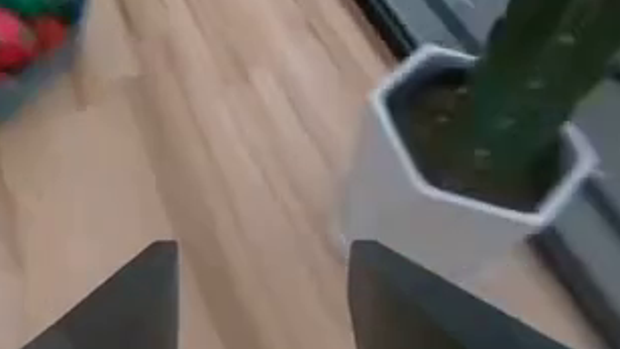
pixel (572, 148) distance from viewpoint (cm):
45.0
viewer distance to pixel (128, 249) (cm):
47.0
pixel (95, 317) depth estimate (cm):
7.4
Euclidean pixel (128, 249)–pixel (263, 3) (cm):
31.8
range delta pixel (57, 21) minus pixel (142, 339) (cm):
46.9
closest between pixel (600, 148) and pixel (263, 3):
pixel (263, 3)
Euclidean pixel (95, 317)–pixel (572, 148) (cm):
42.3
